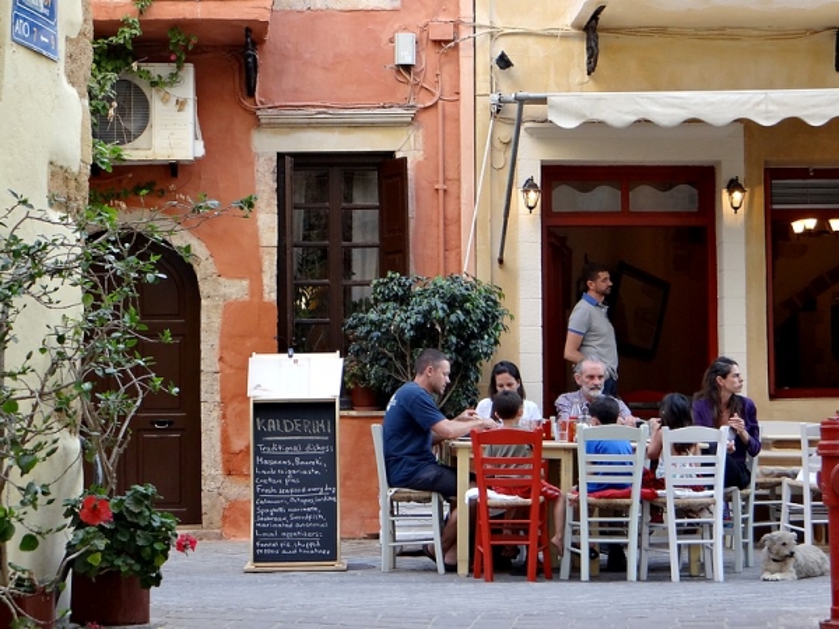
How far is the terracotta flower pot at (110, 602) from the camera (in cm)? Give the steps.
Edges: (71, 598), (149, 598)
Real span: about 35.7 cm
Apparent span = 149 - 71 = 78 px
Focal length: about 1640 px
Depth = focal length * real span / apparent span = 1640 * 35.7 / 78 = 750.6 cm
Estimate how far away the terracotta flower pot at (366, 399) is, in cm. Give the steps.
Edges: (350, 398), (378, 398)
Real span: about 22.8 cm
Apparent span = 378 - 350 = 28 px
Depth = focal length * real span / apparent span = 1640 * 22.8 / 28 = 1335.4 cm
